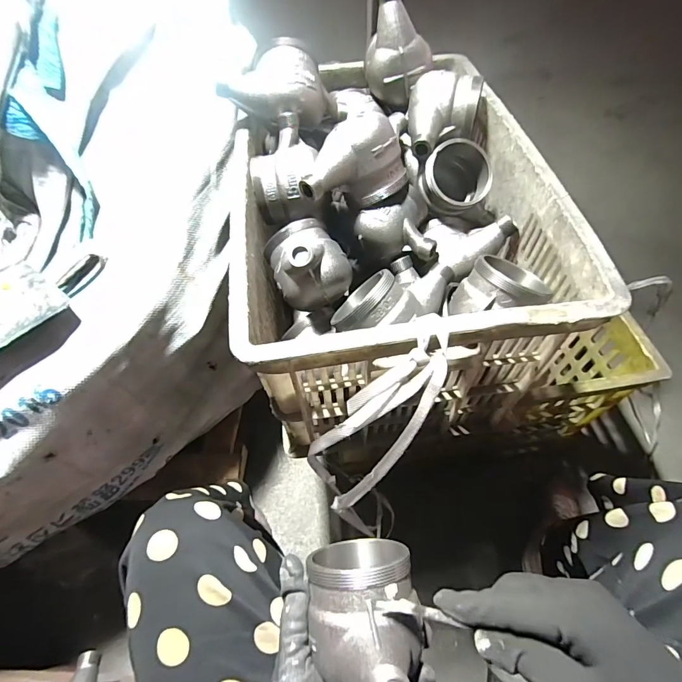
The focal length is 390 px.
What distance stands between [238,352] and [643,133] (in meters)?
2.220

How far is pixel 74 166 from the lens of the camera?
0.480 metres

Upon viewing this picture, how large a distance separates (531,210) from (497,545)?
616 mm

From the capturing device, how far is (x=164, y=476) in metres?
0.703

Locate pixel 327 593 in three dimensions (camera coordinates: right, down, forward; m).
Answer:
(-0.009, 0.175, 0.270)

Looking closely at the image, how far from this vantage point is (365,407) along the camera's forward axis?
29.6cm

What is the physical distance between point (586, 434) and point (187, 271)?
0.854 metres

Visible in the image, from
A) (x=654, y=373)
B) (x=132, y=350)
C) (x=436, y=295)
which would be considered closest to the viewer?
(x=436, y=295)

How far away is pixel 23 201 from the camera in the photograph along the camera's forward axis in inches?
22.20

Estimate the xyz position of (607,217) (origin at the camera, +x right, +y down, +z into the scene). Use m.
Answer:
(0.880, -0.407, 1.287)

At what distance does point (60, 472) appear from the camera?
0.472 m

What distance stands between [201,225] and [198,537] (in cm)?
35.8

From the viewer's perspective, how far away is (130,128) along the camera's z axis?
1.808ft

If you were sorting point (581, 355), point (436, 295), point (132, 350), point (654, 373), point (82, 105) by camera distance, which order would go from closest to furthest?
1. point (436, 295)
2. point (132, 350)
3. point (82, 105)
4. point (654, 373)
5. point (581, 355)

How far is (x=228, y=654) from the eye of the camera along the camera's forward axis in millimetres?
312

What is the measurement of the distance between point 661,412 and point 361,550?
0.890 meters

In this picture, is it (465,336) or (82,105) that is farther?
(82,105)

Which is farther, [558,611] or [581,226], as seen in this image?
[581,226]

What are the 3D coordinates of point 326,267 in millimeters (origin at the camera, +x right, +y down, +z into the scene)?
(-15, -76, 403)

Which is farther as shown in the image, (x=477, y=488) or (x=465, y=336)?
(x=477, y=488)

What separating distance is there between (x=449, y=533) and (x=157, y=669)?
582 millimetres

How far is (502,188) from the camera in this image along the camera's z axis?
1.598 ft

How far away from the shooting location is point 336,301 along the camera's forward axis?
452mm
